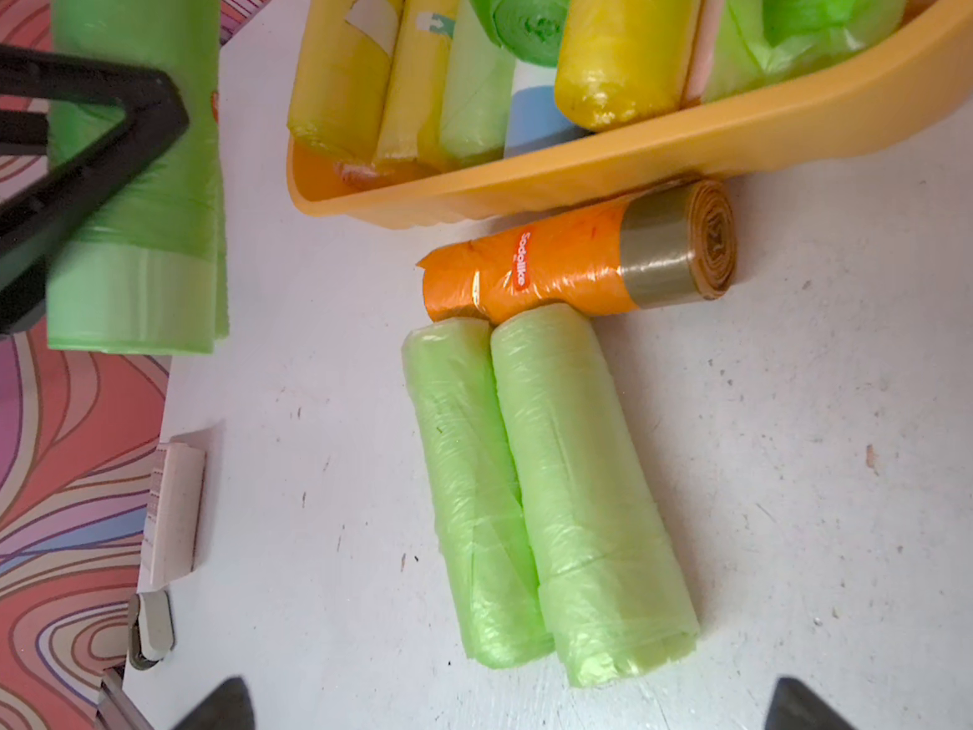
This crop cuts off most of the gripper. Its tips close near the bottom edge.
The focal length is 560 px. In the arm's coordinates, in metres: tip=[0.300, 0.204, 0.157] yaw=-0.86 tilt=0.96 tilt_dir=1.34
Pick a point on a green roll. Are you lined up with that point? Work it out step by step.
Green roll: pixel (615, 601)
Spot straight below the gripper: (773, 627)
Gap right in the picture ≈ -0.039 m
Gap up in the picture ≈ 0.008 m
Picture right, in the arm's axes = (cos(yaw), sin(yaw)) = (cos(-0.86), sin(-0.86)) = (0.652, -0.758)
Picture up, in the arm's axes = (-sin(yaw), cos(yaw)) = (0.758, 0.652)
Move = gap right × picture right + gap up × picture up = -0.039 × (0.652, -0.758) + 0.008 × (0.758, 0.652) = (-0.019, 0.035) m
New position = tip + move = (0.300, 0.204) + (-0.019, 0.035) = (0.281, 0.239) m
Length of the move = √((-0.019)² + 0.035²) = 0.040 m
Lined up (within 0.02 m)? 0.040 ≥ 0.02, so no
